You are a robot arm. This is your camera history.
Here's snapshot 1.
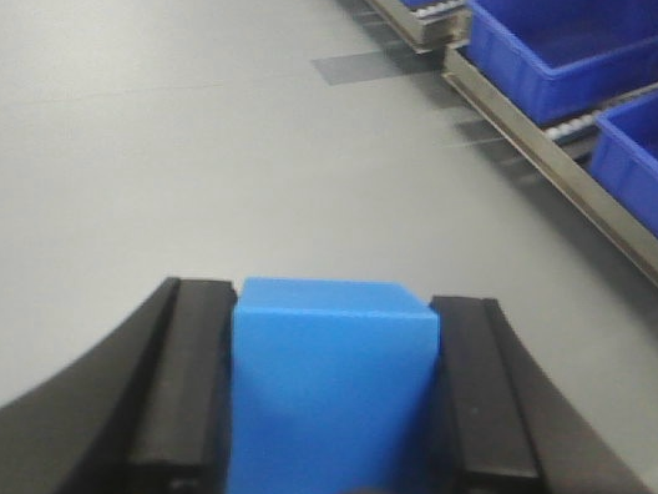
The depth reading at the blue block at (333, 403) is 117 mm.
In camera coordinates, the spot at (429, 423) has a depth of 116 mm.
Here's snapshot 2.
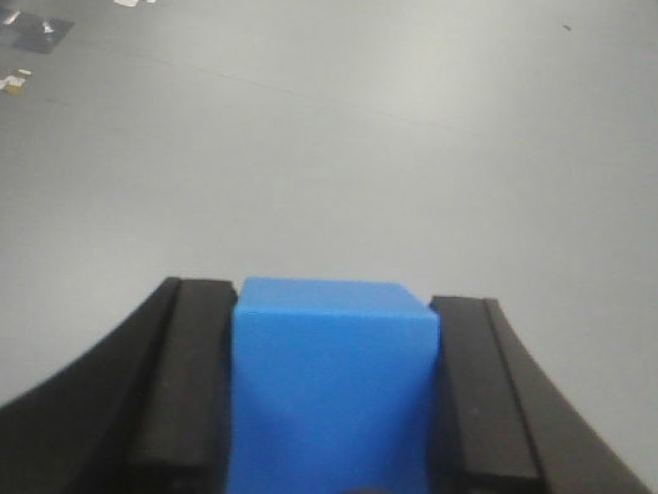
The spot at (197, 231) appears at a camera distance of 1322 mm.
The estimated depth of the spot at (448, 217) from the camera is 1464 mm.
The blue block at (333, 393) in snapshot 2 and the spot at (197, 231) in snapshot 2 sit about 1247 mm from each other.
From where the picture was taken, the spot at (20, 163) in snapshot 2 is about 1315 mm away.
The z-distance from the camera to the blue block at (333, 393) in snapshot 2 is 109 mm.
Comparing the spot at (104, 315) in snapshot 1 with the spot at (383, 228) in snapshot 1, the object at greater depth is the spot at (383, 228) in snapshot 1.
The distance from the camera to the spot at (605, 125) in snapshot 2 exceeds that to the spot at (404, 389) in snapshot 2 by 1636 mm.
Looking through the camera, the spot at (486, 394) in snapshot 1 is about 99 mm away.
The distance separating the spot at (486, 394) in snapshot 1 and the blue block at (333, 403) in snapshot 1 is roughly 30 mm.
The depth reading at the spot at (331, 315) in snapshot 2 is 106 mm.
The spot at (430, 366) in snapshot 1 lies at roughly 115 mm from the camera.
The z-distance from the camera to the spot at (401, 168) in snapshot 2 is 1544 mm.
